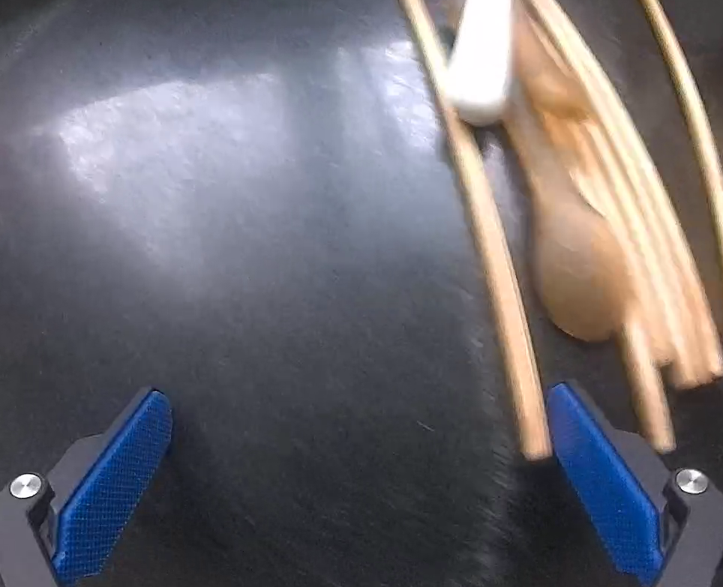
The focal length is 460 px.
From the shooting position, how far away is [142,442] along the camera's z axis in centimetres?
9.9

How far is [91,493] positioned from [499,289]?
11.2 centimetres

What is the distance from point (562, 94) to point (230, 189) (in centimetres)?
11.7

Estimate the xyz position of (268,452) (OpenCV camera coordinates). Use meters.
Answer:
(-0.024, 0.042, 0.114)

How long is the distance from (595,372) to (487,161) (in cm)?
7.5

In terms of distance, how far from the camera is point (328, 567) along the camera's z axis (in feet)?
0.34

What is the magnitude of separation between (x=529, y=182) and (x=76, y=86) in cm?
19.0

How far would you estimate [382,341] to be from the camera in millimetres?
124

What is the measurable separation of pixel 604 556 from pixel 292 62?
0.20 m

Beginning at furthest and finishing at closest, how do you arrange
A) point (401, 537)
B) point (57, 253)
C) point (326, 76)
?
1. point (326, 76)
2. point (57, 253)
3. point (401, 537)

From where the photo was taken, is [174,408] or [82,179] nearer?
[174,408]

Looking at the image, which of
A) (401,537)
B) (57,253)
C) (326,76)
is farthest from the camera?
(326,76)

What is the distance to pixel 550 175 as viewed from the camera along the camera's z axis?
0.429 feet

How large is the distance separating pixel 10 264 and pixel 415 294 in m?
0.14

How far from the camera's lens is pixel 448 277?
13.0cm

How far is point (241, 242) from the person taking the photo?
134 millimetres

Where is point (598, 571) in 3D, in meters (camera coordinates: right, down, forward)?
(0.067, 0.080, 0.100)

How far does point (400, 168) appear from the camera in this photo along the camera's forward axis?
0.466 ft

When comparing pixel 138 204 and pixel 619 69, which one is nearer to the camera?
pixel 138 204

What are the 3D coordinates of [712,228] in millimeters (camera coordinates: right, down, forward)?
(132, -21, 135)

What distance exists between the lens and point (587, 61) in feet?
0.51

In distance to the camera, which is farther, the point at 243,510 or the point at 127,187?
the point at 127,187

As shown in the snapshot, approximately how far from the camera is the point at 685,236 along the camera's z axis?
13.4 centimetres
